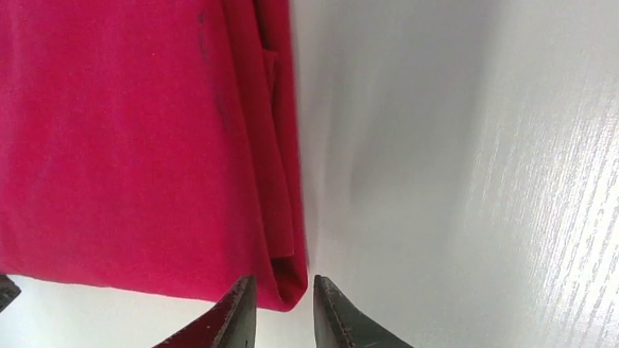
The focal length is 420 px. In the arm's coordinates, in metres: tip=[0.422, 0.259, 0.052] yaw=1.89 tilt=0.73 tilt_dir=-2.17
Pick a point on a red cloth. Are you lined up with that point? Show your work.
Red cloth: pixel (120, 153)
Where the gripper would land if lowered straight down: (330, 244)
Gap right in the picture: about -0.087 m
Gap up in the picture: about 0.038 m
Picture right, in the arm's axes = (cos(yaw), sin(yaw)) = (cos(1.89), sin(1.89)) = (-0.314, 0.949)
Picture up, in the arm's axes = (-sin(yaw), cos(yaw)) = (-0.949, -0.314)
Move = gap right * picture right + gap up * picture up = -0.087 * (-0.314, 0.949) + 0.038 * (-0.949, -0.314) = (-0.009, -0.094) m
Goal = tip + move = (0.422, 0.259) + (-0.009, -0.094) = (0.413, 0.165) m
Distance to move = sqrt((-0.009)^2 + (-0.094)^2) = 0.094 m
Lined up (within 0.02 m)? 0.094 >= 0.02, so no
